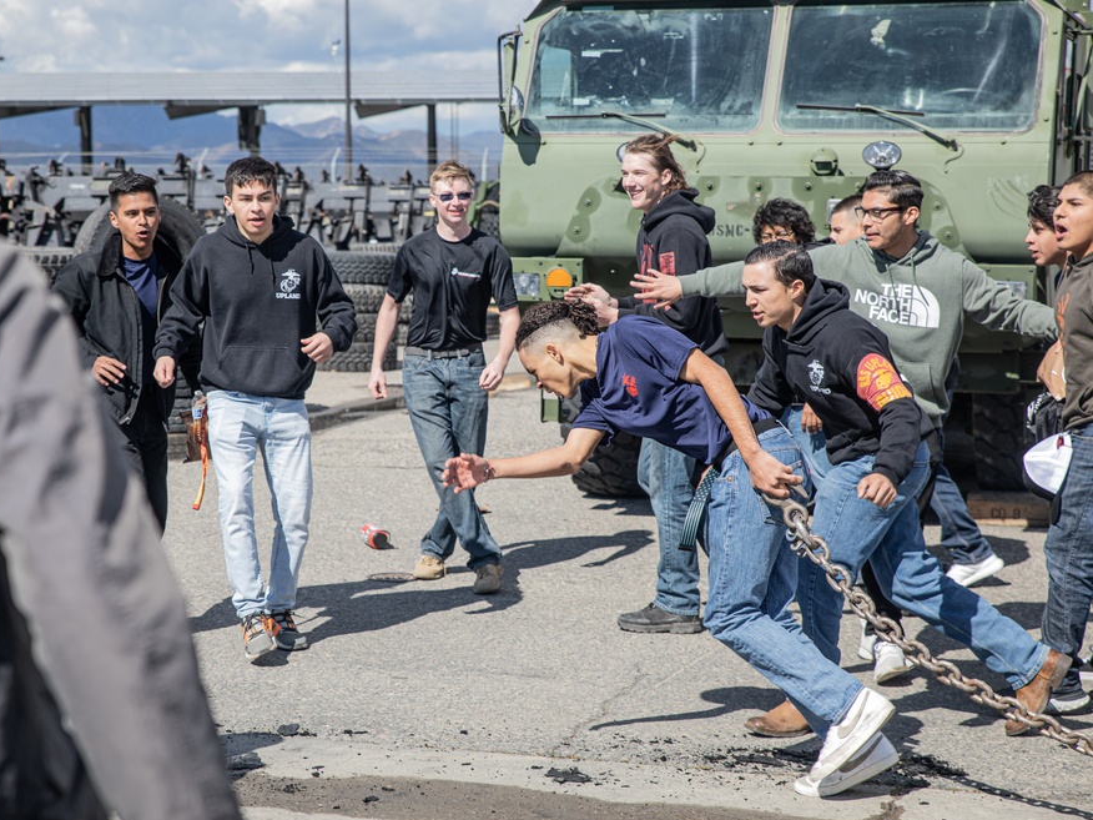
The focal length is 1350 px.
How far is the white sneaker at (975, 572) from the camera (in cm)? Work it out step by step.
Edges: (949, 577), (1004, 563)
Real size across the view ~ 26.3 cm
Apparent size = sqrt((1004 - 949)**2 + (577 - 563)**2) = 57 px
Depth = focal length * real size / apparent size = 1350 * 26.3 / 57 = 622.9 cm
